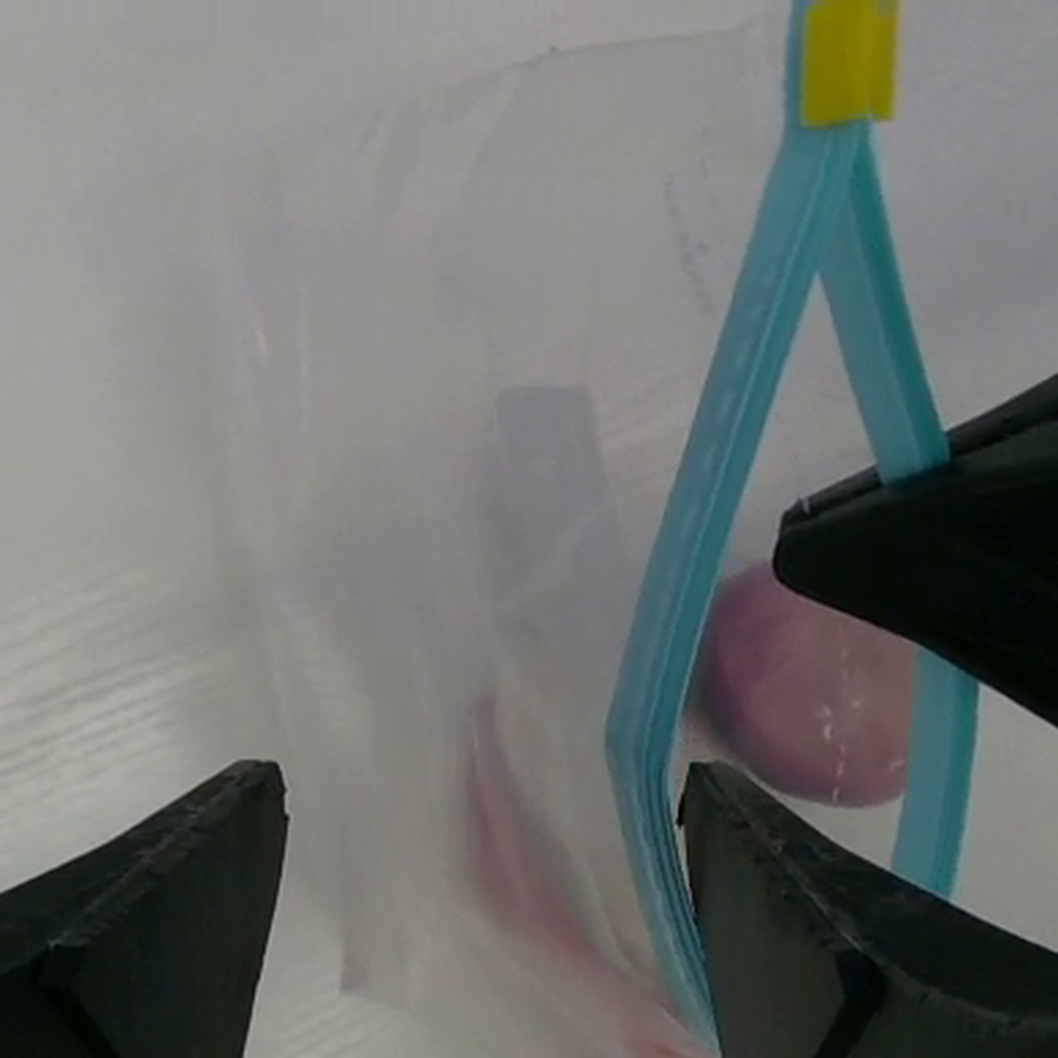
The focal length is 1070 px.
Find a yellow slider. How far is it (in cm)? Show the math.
Position in the image: (845, 61)
Endpoints: (801, 63), (896, 63)
Span in pixels = 896 − 801 = 95 px
Actual span ≈ 1.2 cm
Distance = focal length × actual span / span in pixels = 1070 × 1.2 / 95 = 13.5 cm
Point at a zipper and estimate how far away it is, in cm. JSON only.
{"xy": [720, 462], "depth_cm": 16.5}
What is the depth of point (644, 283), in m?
0.33
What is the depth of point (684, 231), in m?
0.33
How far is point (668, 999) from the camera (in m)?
0.34
